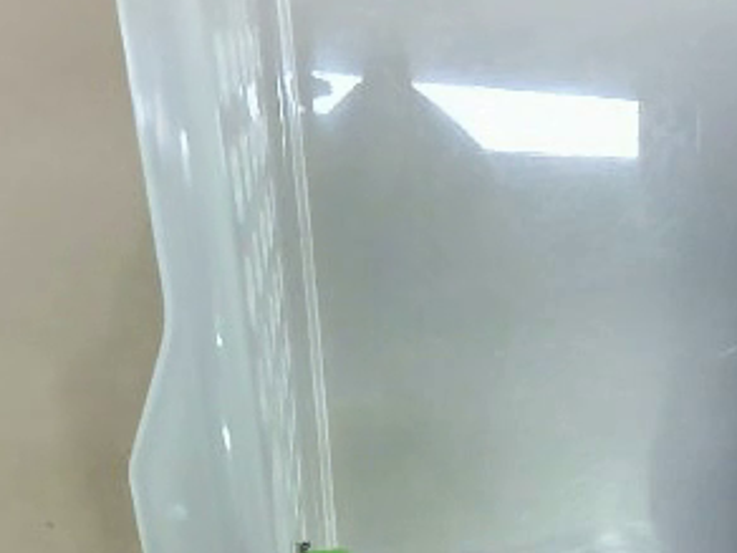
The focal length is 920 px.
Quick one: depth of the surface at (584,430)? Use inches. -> 7.1
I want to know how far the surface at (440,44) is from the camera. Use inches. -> 6.1
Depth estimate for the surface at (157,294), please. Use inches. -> 6.5
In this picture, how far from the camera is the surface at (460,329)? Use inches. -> 6.8
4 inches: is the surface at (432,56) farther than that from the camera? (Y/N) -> Y
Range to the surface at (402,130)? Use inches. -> 6.3
